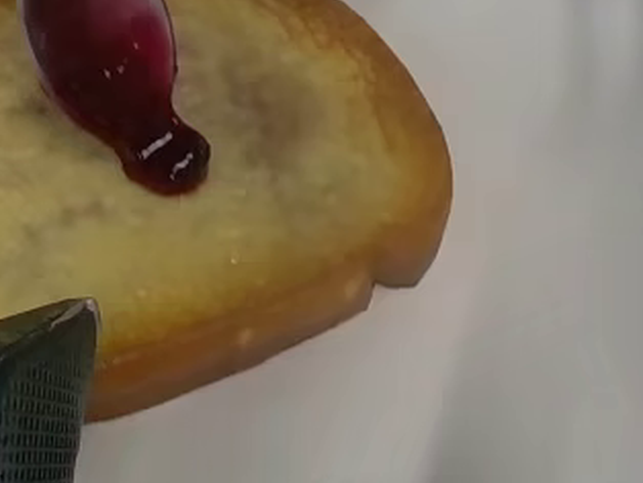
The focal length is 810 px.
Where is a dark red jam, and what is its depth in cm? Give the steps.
Location: (103, 46)
Edge pixels: (47, 87), (172, 46)
Span in the image = sqrt((172 - 47)^2 + (87 - 46)^2) = 132 px
True span: about 2.6 cm
Depth = focal length * true span / span in the image = 810 * 2.6 / 132 = 16.0 cm
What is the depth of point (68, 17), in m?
0.153
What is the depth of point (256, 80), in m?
0.186
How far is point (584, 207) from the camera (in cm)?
20.9
